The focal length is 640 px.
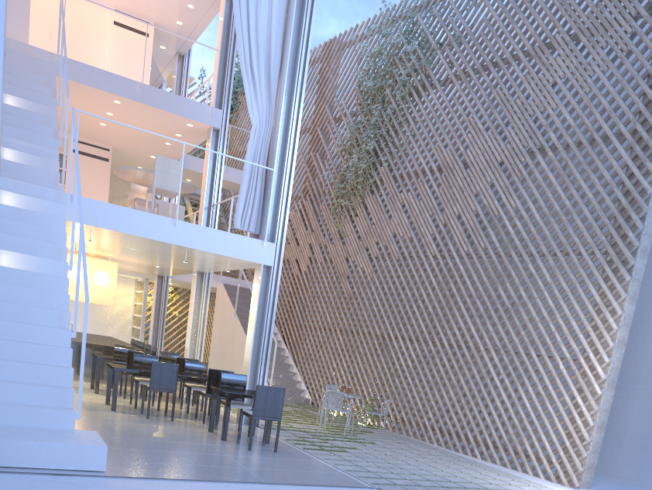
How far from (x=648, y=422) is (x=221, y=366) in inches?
207

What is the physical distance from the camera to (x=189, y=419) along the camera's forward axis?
4806mm

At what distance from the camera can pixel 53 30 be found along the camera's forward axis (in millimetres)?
7721

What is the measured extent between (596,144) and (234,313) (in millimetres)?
4729

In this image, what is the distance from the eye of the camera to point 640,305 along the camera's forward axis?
5.48 metres

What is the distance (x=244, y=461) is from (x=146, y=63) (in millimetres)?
5664

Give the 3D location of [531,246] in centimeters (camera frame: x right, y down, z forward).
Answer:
(160, 1, 527)

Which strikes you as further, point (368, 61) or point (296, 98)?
point (368, 61)

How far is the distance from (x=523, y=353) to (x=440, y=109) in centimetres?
256

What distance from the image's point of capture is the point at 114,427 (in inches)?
155

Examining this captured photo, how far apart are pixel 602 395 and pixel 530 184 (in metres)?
1.80

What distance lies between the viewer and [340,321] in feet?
23.9

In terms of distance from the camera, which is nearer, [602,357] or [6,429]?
[6,429]

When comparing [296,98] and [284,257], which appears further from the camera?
[284,257]

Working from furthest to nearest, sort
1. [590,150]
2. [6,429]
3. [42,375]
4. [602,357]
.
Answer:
[590,150] → [602,357] → [42,375] → [6,429]

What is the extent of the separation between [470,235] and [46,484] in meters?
4.37

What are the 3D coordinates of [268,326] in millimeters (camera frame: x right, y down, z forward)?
(-449, 606, 5073)

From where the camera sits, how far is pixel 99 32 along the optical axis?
25.9 feet

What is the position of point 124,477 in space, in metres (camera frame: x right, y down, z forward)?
(-0.92, 0.99, 2.74)

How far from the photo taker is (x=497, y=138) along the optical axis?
19.3 feet

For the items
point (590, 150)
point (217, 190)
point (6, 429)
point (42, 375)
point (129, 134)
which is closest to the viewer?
point (6, 429)

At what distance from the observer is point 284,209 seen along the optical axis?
17.2 feet

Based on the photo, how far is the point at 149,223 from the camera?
15.6ft
